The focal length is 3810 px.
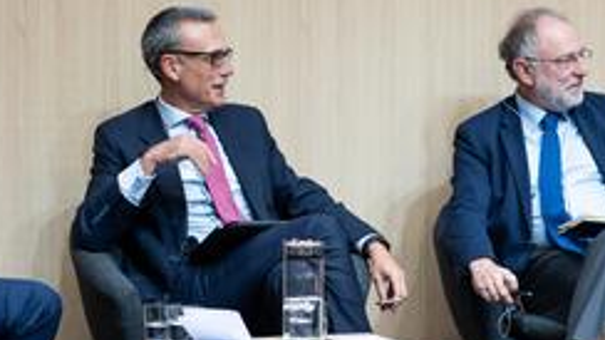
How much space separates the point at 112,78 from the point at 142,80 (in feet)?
0.30

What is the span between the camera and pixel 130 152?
1081 centimetres

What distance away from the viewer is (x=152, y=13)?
453 inches

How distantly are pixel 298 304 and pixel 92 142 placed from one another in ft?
7.63

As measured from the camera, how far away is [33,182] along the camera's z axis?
11.4 m

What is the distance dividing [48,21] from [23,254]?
698 mm

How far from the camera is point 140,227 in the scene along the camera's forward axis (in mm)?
10699

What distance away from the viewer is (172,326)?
30.0 feet

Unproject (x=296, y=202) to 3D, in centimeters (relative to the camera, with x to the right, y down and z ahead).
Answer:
(-2, 9, 1118)

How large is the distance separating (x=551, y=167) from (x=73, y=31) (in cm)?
149

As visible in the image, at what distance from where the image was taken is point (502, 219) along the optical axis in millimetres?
11316

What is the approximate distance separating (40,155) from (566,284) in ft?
5.47

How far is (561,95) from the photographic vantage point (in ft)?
37.3

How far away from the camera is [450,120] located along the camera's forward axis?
470 inches

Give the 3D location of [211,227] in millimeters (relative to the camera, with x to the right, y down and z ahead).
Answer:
(-259, 163, 10899)

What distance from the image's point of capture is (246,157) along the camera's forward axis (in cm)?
1109

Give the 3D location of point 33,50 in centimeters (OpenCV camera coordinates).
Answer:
(-80, -35, 1137)

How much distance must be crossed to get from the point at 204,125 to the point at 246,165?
6.6 inches
